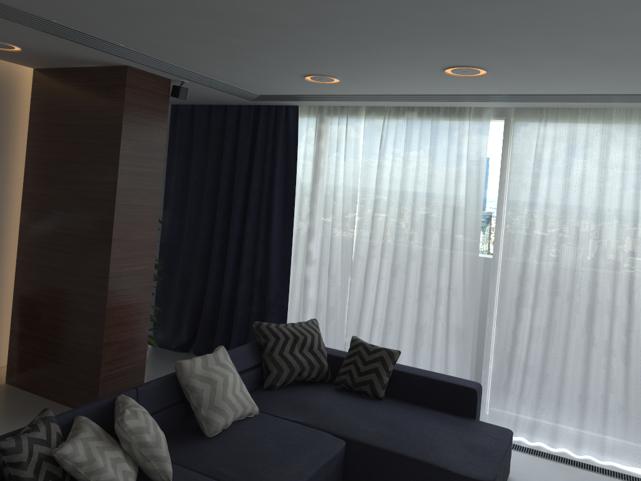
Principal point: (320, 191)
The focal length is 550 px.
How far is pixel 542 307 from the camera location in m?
4.25

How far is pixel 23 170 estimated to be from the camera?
459 centimetres

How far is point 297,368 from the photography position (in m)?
4.04

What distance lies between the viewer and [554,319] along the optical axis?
4147 millimetres

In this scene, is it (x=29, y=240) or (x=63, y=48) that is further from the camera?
(x=29, y=240)

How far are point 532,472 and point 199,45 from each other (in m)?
3.52

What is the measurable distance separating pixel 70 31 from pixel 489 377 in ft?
12.9

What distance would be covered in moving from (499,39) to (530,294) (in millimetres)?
2394

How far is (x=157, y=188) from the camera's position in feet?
14.3

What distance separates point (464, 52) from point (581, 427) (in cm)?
293

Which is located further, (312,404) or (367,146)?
(367,146)

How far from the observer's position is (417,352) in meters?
4.65

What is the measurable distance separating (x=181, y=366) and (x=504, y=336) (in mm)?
2522

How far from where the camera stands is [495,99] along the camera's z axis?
159 inches

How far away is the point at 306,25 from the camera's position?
105 inches

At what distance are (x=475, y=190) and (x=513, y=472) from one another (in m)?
2.07

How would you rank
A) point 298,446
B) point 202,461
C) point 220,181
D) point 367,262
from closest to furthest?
point 202,461
point 298,446
point 367,262
point 220,181

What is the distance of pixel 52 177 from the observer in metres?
4.31

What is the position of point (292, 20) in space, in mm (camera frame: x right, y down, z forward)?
(-134, -801, 2605)

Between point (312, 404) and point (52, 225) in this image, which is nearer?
point (312, 404)

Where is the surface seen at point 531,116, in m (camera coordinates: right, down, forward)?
(1.64, -0.58, 4.31)

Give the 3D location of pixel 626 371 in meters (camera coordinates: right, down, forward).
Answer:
(2.16, 1.27, 3.91)

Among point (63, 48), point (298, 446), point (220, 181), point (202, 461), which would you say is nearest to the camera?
point (202, 461)
